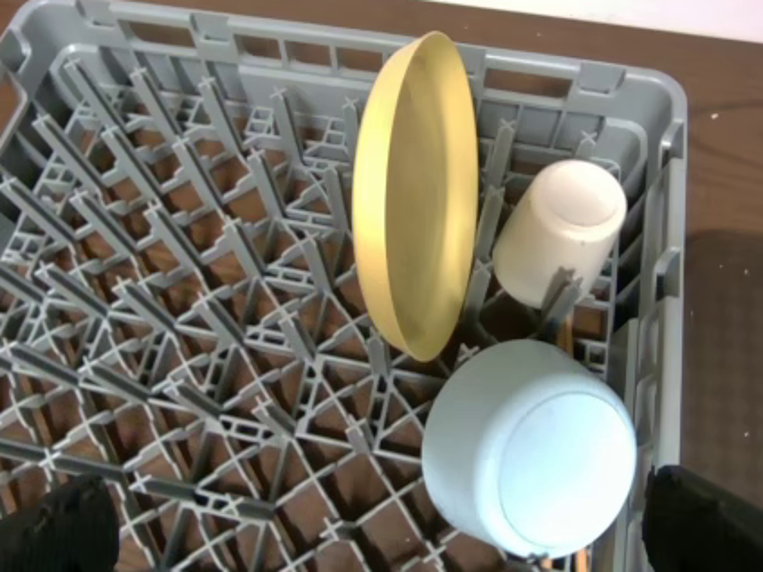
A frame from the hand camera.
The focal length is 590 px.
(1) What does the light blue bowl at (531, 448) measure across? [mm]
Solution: I'd estimate 108 mm.
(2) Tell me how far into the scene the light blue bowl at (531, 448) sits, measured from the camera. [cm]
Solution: Roughly 29 cm.
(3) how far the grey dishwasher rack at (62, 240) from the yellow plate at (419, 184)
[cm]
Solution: Looks like 29 cm.
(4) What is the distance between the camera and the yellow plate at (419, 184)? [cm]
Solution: Roughly 38 cm from the viewpoint.
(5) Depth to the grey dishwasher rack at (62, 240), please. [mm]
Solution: It's roughly 461 mm from the lens.
